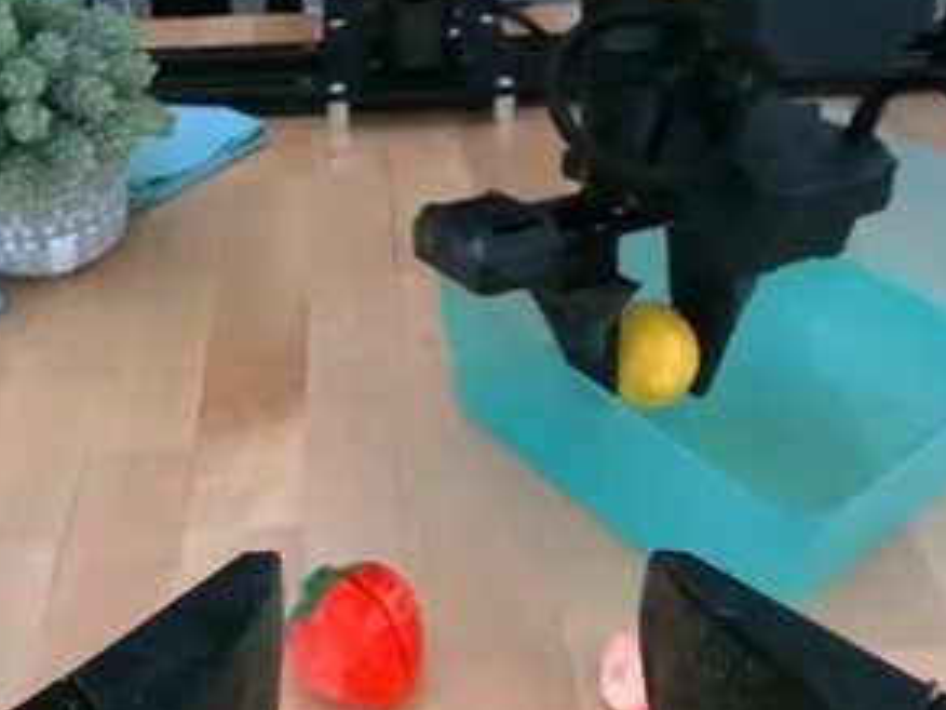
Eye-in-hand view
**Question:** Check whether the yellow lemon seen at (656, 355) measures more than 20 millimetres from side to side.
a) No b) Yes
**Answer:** b

